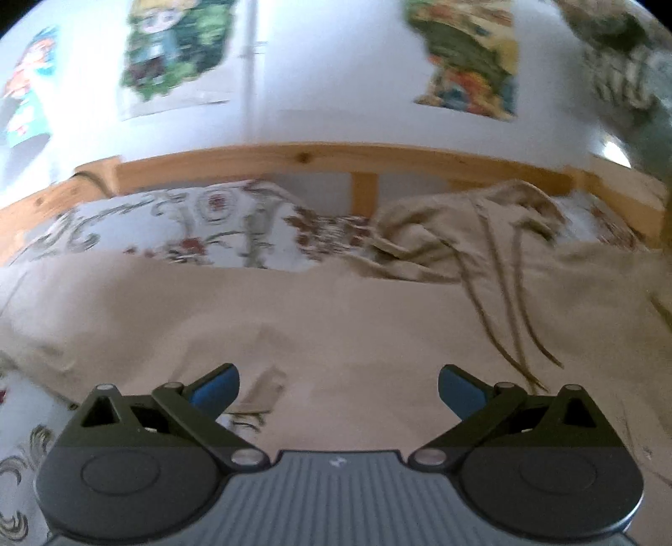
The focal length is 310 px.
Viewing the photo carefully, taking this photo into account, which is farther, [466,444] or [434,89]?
[434,89]

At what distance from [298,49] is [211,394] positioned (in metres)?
0.603

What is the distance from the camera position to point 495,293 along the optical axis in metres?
0.367

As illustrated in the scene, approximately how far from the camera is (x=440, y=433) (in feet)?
0.794

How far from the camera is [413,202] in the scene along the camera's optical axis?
46.2 centimetres

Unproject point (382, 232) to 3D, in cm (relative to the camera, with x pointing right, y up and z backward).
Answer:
(6.4, 8.6, -45.2)

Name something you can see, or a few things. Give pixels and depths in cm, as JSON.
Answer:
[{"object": "floral bedsheet", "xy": [168, 227], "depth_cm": 38.0}, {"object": "wooden bed rail", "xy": [303, 162], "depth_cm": 50.6}, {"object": "large beige hooded jacket", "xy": [336, 311], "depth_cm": 37.2}]

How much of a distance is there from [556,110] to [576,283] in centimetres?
47.7

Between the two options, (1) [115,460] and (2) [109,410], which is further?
(2) [109,410]

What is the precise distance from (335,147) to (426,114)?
0.679 feet

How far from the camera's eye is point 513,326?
34.0cm

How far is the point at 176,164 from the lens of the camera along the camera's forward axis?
1.584 ft

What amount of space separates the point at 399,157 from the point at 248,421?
0.475 metres

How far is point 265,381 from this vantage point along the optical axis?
0.921ft

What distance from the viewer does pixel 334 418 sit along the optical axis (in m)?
0.246

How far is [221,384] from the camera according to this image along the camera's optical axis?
116 mm

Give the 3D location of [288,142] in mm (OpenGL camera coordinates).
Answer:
(-89, 260, -498)

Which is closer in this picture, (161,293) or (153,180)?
(161,293)
